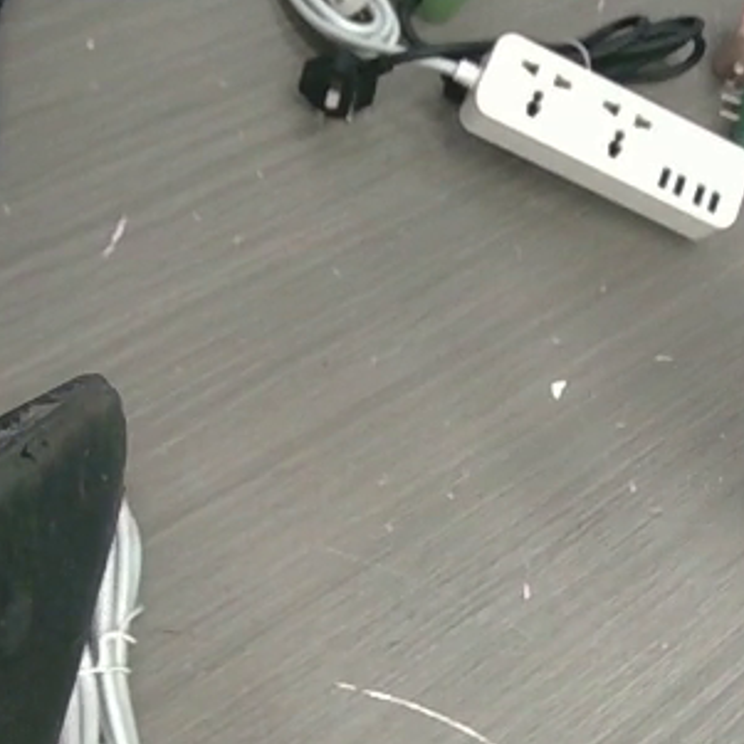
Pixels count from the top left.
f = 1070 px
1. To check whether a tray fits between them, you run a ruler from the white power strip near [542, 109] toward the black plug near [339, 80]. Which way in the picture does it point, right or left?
left
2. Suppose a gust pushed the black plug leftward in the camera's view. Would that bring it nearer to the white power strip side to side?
no
